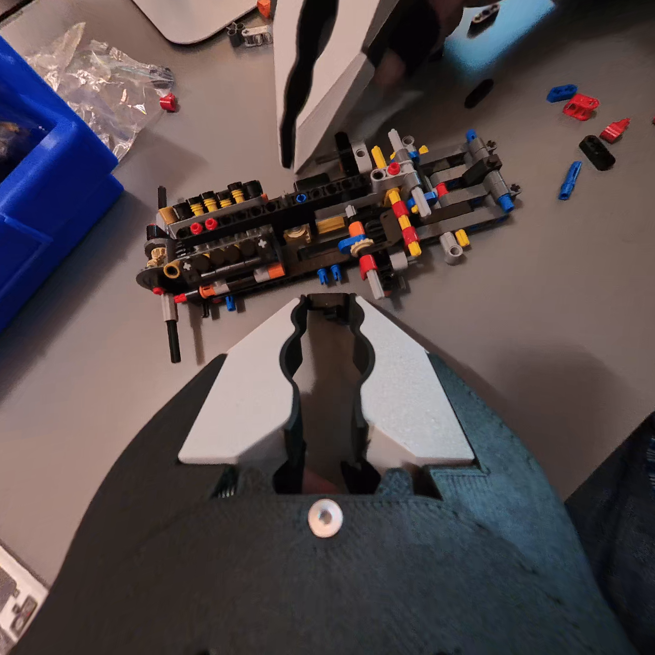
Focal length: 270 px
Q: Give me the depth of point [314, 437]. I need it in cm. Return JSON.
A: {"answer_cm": 14.2}
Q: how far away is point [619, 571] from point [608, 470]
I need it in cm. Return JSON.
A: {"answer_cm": 6.0}
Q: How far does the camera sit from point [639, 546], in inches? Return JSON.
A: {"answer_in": 6.9}
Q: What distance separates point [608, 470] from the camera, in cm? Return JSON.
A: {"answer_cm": 19.6}
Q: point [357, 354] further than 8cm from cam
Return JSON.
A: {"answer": true}
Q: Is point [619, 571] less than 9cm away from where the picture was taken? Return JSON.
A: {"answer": false}
